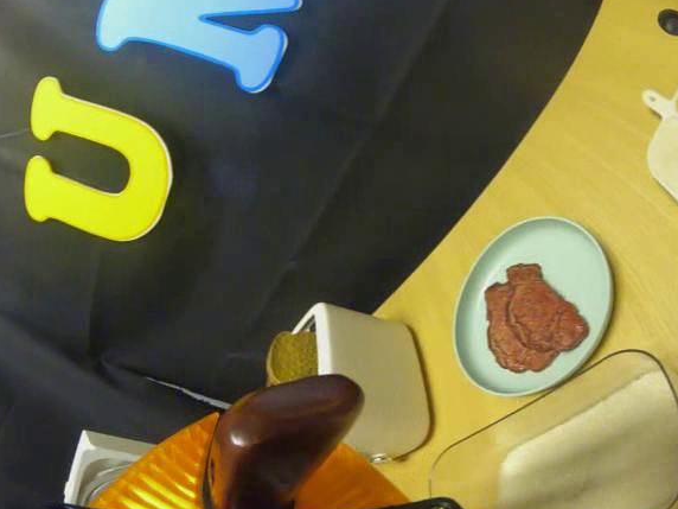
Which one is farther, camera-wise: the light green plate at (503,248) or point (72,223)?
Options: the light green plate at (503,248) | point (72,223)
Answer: point (72,223)
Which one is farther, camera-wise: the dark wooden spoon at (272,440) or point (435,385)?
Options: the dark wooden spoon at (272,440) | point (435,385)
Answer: point (435,385)
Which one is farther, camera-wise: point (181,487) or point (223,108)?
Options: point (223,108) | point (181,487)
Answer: point (223,108)
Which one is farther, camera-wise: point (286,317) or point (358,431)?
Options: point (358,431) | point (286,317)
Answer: point (286,317)
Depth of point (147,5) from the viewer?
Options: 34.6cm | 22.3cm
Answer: 34.6cm
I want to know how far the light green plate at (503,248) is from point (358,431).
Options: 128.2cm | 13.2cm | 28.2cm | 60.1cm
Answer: 28.2cm
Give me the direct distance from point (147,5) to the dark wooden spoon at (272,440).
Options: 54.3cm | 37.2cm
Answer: 54.3cm
